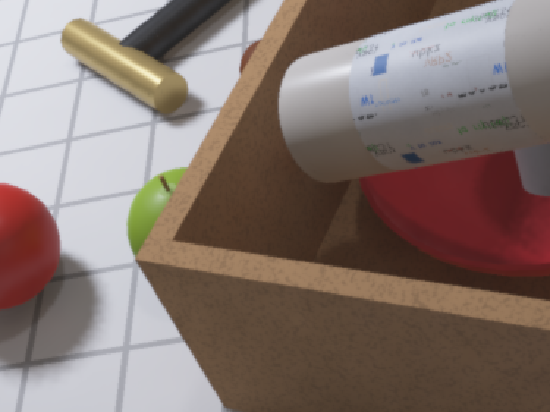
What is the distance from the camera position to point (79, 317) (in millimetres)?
629

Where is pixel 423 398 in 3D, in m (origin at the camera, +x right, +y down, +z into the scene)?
(0.062, 0.081, 0.471)

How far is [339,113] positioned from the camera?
0.484m

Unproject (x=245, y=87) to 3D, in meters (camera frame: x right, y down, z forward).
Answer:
(-0.014, -0.055, 0.530)

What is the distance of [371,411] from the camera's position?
49.9 cm

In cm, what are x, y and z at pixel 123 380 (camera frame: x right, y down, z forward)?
(-7.9, 9.2, 59.1)

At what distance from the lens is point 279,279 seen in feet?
1.463

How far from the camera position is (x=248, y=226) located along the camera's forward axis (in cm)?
53.5

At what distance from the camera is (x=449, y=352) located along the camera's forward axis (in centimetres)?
43.4

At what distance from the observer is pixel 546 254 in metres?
0.554

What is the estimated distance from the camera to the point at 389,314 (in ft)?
1.409

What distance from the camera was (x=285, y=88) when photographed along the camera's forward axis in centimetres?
50.7
